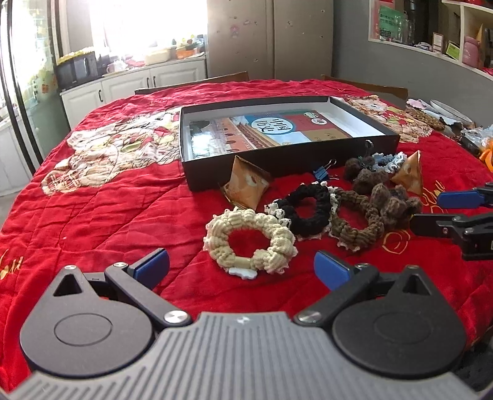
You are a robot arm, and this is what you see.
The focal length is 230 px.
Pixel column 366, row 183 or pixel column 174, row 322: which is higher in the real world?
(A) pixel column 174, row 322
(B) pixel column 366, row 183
(A) pixel column 174, row 322
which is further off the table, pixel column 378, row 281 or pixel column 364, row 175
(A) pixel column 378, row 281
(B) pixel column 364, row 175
(A) pixel column 378, row 281
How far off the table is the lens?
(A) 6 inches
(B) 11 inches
(A) 6 inches
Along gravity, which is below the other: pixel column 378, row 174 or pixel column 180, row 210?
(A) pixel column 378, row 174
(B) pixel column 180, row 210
(B) pixel column 180, row 210
